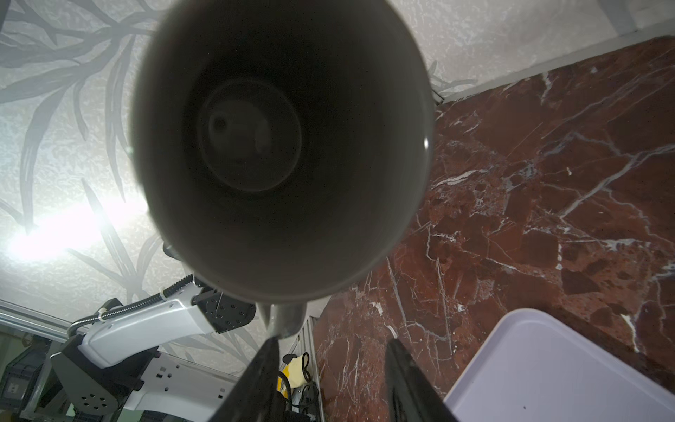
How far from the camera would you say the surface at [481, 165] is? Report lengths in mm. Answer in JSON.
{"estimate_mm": 406}
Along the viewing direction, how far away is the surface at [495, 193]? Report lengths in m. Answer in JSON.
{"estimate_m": 0.358}
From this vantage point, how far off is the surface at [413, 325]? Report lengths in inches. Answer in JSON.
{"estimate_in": 15.2}
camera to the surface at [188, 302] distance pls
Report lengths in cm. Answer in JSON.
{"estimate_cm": 29.7}
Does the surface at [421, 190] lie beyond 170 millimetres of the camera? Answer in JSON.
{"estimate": false}
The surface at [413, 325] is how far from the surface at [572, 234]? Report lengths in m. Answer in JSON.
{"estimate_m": 0.236}
